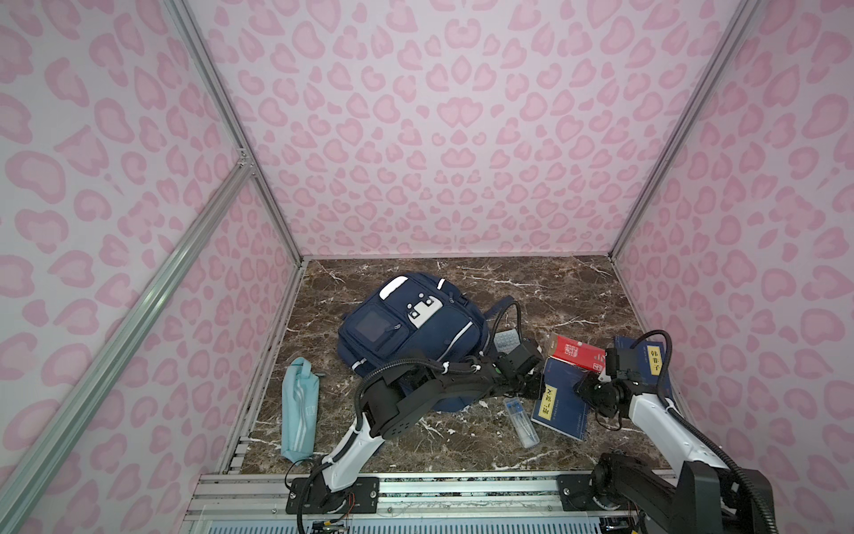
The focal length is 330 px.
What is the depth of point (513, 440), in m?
0.827
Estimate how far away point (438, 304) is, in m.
1.008
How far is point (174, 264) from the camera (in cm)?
67.3
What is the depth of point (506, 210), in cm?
112.6
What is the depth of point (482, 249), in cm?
125.2
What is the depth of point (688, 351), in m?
0.935
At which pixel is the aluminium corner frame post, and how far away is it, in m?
(250, 159), 0.932 m
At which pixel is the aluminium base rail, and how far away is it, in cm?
(256, 504), 73.8 cm
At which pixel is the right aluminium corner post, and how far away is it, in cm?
(677, 139), 90.5 cm
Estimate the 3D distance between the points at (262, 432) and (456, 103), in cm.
98.2
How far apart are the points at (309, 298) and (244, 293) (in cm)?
20.0
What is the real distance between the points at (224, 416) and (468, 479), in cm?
64.2
